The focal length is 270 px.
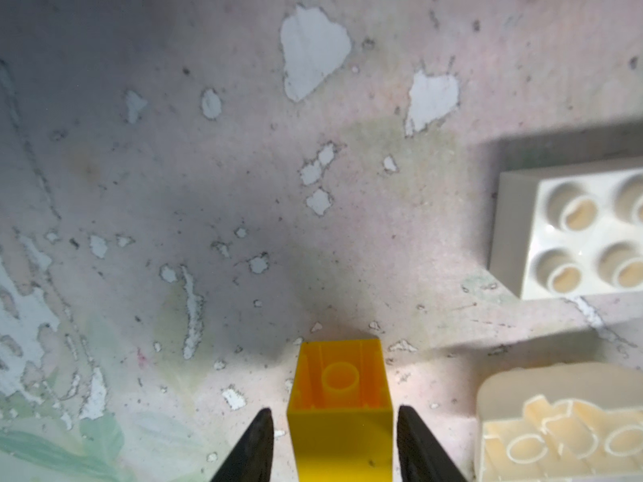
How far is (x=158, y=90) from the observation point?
0.266 ft

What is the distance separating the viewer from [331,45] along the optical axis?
0.07 m

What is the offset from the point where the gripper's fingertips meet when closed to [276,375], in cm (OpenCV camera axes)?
(-2.3, -0.4, 2.0)

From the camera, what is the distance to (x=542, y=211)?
66mm

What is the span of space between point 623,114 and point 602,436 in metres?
0.10

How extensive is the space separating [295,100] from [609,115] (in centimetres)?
8.7

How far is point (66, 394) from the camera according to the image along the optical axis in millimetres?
122

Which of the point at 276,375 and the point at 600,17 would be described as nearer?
the point at 600,17

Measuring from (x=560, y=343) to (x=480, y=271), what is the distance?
4.5 centimetres

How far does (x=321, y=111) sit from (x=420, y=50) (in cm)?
2.9

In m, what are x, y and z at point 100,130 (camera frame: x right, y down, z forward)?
(-0.065, -0.030, 0.086)

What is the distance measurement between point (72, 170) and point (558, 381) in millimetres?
177

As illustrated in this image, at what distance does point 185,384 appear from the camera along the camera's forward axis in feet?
0.38

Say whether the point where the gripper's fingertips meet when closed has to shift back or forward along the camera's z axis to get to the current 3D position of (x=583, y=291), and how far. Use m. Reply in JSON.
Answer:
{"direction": "back", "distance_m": 0.020}

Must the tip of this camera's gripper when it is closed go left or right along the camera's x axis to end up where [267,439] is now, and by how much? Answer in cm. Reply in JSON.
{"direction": "left", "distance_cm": 2.1}

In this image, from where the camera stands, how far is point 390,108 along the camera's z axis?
0.253ft

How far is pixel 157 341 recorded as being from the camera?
10.9 cm

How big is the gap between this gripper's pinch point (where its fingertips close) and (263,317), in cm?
4.1

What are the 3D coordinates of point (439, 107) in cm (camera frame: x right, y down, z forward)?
(3.3, -3.4, 7.6)

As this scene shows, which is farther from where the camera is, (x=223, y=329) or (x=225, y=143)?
(x=223, y=329)

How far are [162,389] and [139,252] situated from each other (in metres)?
0.06

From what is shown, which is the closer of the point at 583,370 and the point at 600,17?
the point at 600,17

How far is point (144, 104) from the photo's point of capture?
82mm

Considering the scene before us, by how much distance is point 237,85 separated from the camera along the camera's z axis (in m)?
0.08

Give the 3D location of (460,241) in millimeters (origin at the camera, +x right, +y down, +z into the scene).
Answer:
(46, 0, 87)
